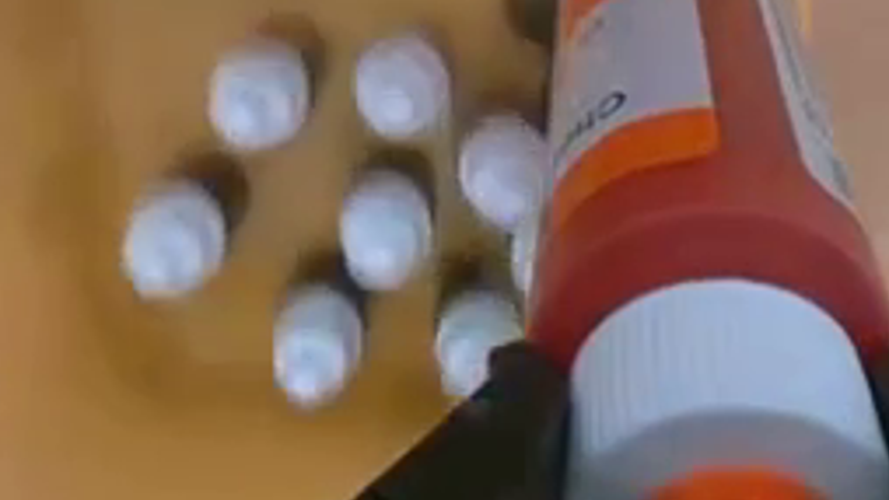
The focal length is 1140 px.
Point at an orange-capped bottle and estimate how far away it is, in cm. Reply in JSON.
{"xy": [708, 319], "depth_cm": 9.0}
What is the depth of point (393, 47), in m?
0.227
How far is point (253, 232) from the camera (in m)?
0.252
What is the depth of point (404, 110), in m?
0.219
